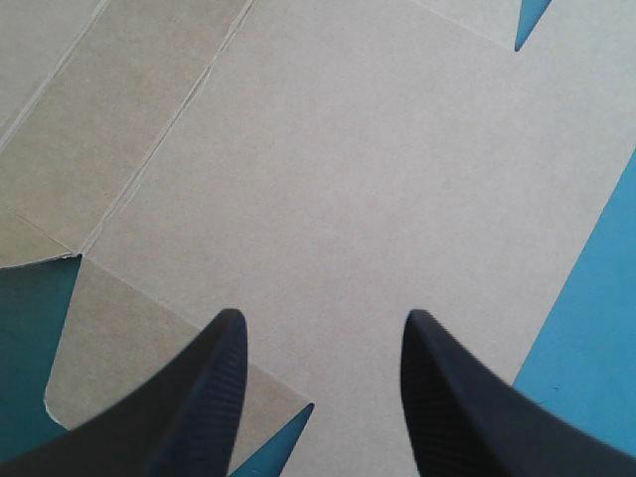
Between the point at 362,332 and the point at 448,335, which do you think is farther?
the point at 362,332

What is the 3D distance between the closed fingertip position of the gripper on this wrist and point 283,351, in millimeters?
205

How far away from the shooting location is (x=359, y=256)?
329mm

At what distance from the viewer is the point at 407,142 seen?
13.50 inches

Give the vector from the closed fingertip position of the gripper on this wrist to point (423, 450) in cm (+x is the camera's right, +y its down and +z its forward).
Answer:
(2.0, 1.6, -2.2)

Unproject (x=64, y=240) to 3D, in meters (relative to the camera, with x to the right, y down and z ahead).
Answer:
(-0.171, 0.017, 0.335)

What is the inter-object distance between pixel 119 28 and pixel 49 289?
0.193 m

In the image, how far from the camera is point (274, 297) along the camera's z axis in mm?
325

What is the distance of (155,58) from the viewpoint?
35.9 cm

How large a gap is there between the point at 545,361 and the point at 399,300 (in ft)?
0.320

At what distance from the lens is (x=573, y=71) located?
0.347m

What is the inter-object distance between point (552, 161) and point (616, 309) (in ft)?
0.342

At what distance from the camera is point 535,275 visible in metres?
0.324

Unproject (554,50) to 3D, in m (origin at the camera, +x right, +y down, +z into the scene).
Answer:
(0.168, -0.117, 0.351)

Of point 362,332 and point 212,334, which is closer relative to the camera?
point 212,334

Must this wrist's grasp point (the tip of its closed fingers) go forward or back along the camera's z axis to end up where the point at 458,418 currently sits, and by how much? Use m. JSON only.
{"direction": "back", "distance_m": 0.043}

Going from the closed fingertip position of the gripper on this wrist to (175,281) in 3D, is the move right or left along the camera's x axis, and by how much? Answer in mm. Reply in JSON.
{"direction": "left", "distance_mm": 96}

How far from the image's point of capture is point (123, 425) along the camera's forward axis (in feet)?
0.234

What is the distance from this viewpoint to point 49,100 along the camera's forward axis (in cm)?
35.4

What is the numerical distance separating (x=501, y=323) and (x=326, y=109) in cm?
18.6

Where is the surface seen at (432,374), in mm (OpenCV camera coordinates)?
(22, 30, 93)

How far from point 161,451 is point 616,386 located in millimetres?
331

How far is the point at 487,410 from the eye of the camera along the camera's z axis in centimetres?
7.7

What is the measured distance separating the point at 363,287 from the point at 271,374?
0.266 feet
